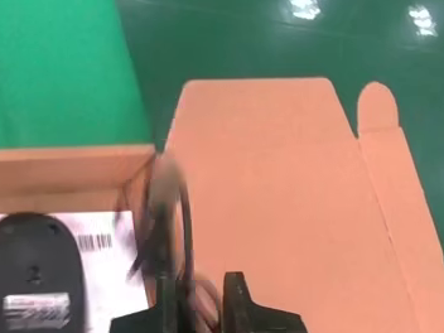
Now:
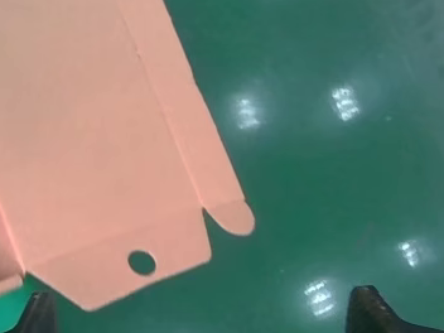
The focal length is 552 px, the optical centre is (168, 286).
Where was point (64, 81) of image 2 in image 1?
[319, 277]
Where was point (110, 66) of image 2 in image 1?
[364, 253]
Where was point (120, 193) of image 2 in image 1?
out of view
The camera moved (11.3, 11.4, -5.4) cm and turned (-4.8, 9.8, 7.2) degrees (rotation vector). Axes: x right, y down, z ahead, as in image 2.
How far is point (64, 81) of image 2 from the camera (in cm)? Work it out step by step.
Same point in image 1: (319, 277)
Lens distortion: small
Without the rotation = (319, 277) rotated by (4.8, -9.8, -7.2) degrees = (217, 219)
Disparity in x = 217 - 64 = 153 px
Pixels from centre = 217 - 168 = 49 px
Depth = (focal length * move right - pixels from centre * move ahead) / disparity = (552 * 11.3 - 49 * (-5.4)) / 153 = (6237.6 - (-264.6)) / 153 = 6502.2 / 153 = 42.5 cm
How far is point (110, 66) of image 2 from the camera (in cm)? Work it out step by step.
Same point in image 1: (364, 253)
Lens distortion: small
Without the rotation = (364, 253) rotated by (4.8, -9.8, -7.2) degrees = (256, 191)
Disparity in x = 256 - 110 = 146 px
Pixels from centre = 256 - 168 = 88 px
Depth = (focal length * move right - pixels from centre * move ahead) / disparity = (552 * 11.3 - 88 * (-5.4)) / 146 = (6237.6 - (-475.2)) / 146 = 6712.8 / 146 = 46.0 cm
